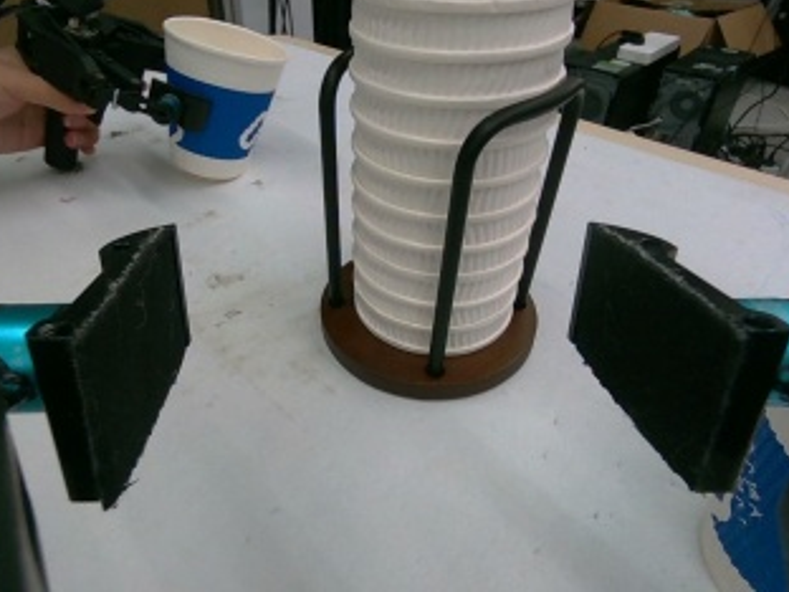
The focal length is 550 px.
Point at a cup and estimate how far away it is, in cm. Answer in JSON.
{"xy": [226, 61], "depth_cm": 34.9}
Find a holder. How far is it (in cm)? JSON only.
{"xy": [413, 375], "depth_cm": 24.0}
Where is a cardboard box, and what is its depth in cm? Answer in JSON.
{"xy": [709, 21], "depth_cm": 204.8}
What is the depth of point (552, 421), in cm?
23.2
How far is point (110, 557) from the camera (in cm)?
19.2
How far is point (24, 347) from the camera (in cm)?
7.8
